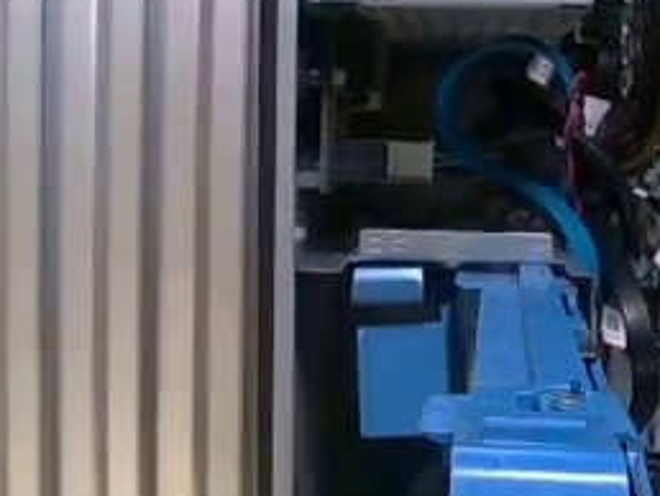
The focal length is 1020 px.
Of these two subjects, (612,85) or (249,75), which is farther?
(249,75)

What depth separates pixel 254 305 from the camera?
39.5cm

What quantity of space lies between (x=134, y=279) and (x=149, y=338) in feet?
0.077

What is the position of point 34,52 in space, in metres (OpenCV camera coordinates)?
(-0.111, -0.075, 0.394)

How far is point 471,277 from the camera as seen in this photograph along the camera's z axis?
229 mm

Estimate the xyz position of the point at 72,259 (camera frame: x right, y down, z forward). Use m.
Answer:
(-0.097, 0.004, 0.401)

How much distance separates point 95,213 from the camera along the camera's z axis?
39.8 centimetres

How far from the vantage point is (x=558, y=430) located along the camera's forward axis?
0.128m

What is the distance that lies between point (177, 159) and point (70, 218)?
0.047m

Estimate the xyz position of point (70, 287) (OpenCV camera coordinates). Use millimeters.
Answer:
(-99, 15, 402)

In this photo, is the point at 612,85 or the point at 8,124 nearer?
the point at 612,85

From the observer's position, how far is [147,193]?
39.6 cm

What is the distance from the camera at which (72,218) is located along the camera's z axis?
39.9 cm

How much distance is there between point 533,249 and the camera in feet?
0.760

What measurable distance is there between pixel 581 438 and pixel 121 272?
0.974 feet

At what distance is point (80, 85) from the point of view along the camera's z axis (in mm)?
394

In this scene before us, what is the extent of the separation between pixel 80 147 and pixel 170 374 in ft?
0.307

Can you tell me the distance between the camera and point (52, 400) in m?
0.408

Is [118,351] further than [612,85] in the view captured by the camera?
Yes

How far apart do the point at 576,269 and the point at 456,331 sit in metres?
0.044

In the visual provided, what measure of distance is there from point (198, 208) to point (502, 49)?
0.512 feet
